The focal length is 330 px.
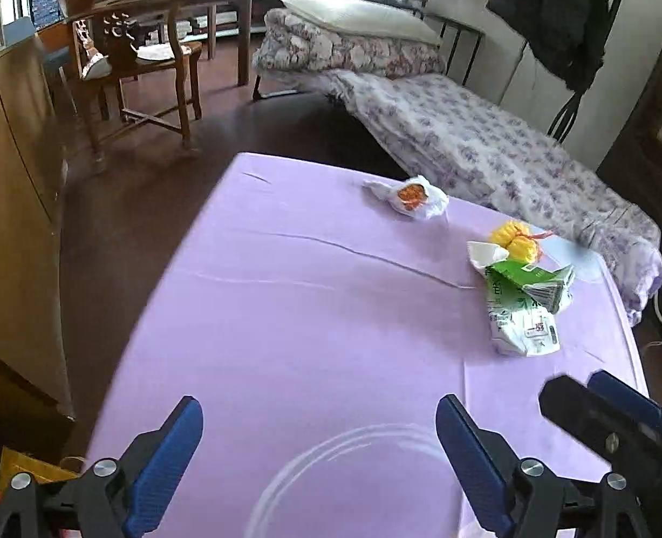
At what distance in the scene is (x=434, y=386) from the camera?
0.202 meters

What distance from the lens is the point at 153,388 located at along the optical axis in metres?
0.173

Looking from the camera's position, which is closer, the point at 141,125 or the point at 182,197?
the point at 182,197

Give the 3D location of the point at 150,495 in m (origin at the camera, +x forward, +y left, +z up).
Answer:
(0.060, 0.047, -0.057)

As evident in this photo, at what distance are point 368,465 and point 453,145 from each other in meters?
0.836

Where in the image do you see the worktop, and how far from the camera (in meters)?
(320, 321), 0.223 meters

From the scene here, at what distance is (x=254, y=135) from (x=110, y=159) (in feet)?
2.177

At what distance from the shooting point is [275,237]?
0.269 m

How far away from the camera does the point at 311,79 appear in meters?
1.135

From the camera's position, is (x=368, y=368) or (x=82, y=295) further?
(x=82, y=295)

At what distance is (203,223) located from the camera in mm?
270

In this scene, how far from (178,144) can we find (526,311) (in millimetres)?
1454

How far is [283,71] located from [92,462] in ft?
4.655

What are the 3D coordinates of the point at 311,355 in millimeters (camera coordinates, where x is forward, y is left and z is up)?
(206, 12, -55)

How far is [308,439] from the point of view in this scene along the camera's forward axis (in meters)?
0.170

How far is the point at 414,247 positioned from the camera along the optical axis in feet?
0.930

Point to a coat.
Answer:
(557, 14)

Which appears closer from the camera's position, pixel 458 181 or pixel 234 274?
pixel 234 274

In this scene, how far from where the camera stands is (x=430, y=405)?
19.3 centimetres
